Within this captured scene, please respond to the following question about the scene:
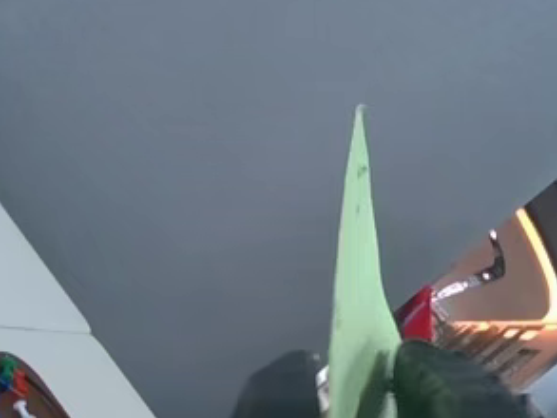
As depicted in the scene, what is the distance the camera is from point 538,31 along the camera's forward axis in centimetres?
86.0

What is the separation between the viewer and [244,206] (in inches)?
32.74

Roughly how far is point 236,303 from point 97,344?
0.829 ft

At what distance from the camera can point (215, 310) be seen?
83.2 cm

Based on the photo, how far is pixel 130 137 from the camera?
32.79 inches

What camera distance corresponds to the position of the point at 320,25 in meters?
0.836

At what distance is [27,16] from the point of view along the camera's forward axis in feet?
2.759

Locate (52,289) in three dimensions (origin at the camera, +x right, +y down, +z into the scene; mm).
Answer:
(-181, 65, 602)

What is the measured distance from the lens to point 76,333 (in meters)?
0.583

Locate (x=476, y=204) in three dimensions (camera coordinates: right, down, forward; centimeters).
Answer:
(22.4, -0.4, 85.4)

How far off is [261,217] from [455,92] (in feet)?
0.843

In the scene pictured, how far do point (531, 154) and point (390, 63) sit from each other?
19.2 centimetres

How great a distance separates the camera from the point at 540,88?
86.4 cm

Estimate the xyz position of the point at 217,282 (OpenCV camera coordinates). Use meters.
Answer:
(-0.067, 0.082, 0.831)

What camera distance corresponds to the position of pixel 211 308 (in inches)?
32.74

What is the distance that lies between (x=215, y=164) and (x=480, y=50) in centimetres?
31.8
